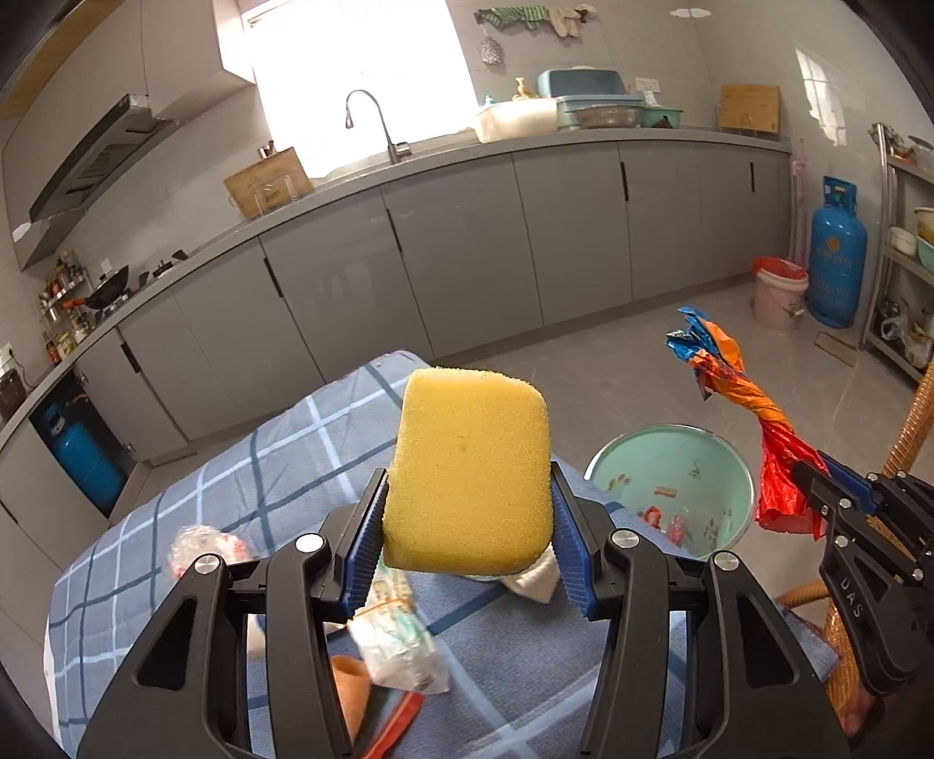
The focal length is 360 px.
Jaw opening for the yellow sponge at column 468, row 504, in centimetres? 4.8 centimetres.
